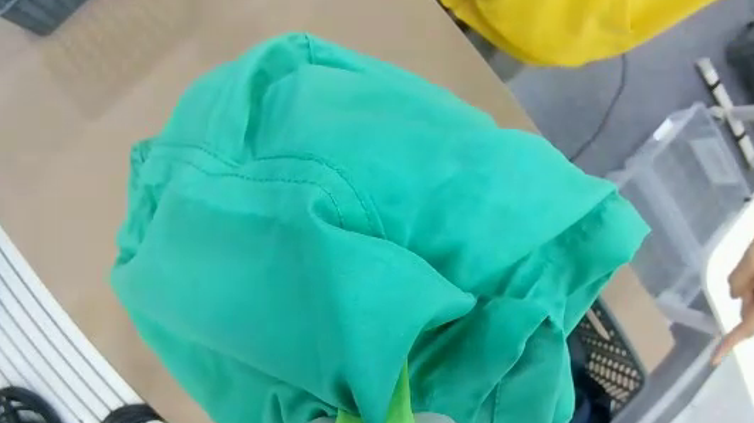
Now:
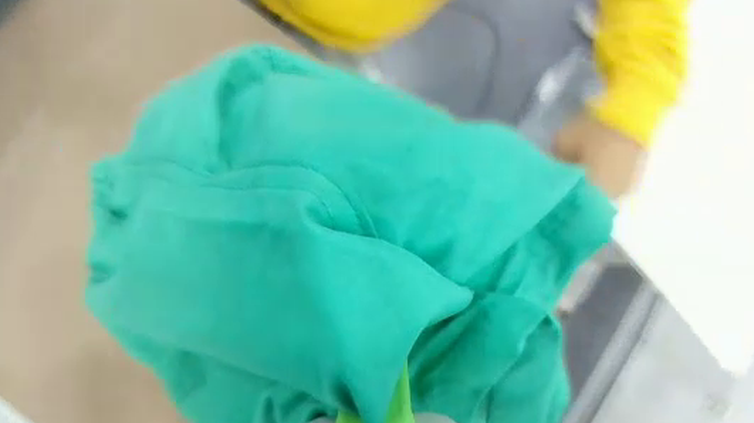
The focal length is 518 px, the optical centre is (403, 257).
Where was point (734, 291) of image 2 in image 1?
out of view
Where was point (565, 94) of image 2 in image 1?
[677, 139]
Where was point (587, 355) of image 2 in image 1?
[635, 401]
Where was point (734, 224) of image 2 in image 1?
out of view
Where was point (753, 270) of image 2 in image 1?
out of view
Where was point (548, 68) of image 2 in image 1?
[668, 113]
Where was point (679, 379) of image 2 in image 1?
out of view
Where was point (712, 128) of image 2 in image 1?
out of view
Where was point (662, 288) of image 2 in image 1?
[742, 367]
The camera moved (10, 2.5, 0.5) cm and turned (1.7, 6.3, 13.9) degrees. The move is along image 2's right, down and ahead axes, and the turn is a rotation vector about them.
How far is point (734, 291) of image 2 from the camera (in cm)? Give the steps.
Same point in image 1: out of view, so can't triangulate
Depth by eye: about 91.9 cm
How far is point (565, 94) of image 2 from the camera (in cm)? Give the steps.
Same point in image 1: (677, 139)
Lens distortion: too large to triangulate
Depth by eye: about 172.3 cm
